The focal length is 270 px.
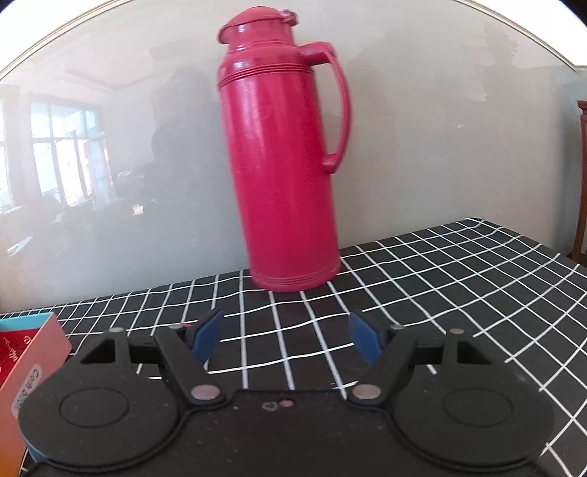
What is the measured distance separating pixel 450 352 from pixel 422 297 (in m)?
0.24

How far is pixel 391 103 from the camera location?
0.41 metres

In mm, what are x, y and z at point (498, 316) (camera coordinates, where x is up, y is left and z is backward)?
(-71, -223, -219)

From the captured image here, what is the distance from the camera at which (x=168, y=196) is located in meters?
0.41

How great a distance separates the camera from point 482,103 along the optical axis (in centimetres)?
42.2

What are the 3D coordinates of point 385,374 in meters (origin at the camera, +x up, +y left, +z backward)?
(-0.032, -0.025, -0.063)

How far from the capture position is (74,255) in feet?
1.32

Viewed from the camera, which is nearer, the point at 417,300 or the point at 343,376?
the point at 343,376

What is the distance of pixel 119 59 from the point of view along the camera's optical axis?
308 millimetres

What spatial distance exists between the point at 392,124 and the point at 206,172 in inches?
12.82

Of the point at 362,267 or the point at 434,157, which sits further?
the point at 434,157

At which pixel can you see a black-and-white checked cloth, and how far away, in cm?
(459, 279), 30.2 cm

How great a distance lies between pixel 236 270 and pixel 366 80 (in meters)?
0.40

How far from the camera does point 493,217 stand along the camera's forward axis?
1.685 feet

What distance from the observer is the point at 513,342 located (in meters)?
0.18

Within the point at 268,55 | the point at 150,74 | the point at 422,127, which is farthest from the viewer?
the point at 422,127

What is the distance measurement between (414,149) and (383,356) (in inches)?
18.55

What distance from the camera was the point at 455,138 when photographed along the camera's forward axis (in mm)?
441
